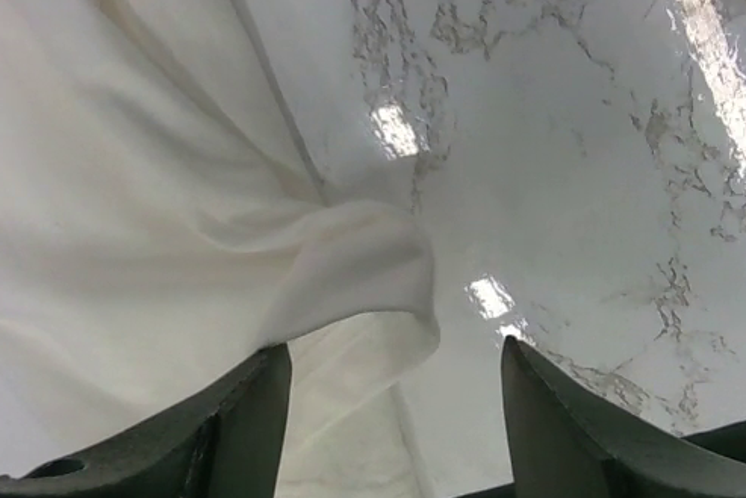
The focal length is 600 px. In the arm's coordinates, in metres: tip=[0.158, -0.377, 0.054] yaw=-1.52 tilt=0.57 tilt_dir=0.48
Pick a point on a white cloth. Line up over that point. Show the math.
White cloth: pixel (129, 232)
Spot straight below the gripper: (426, 298)
Offset right in the image ≈ -0.092 m
Offset up in the image ≈ 0.020 m
Image right, in the arm's axes = (cos(yaw), sin(yaw)) = (cos(-1.52), sin(-1.52)) = (0.051, -0.999)
Image up, in the arm's axes = (-sin(yaw), cos(yaw)) = (0.999, 0.051)
Move = offset right · image right + offset up · image up = -0.092 · (0.051, -0.999) + 0.020 · (0.999, 0.051) = (0.015, 0.093) m
Target = tip + move = (0.158, -0.377) + (0.015, 0.093) = (0.173, -0.284) m
Length of the move = √(0.015² + 0.093²) = 0.094 m
Lined up before the move (within 0.02 m)? 0.094 ≥ 0.02, so no
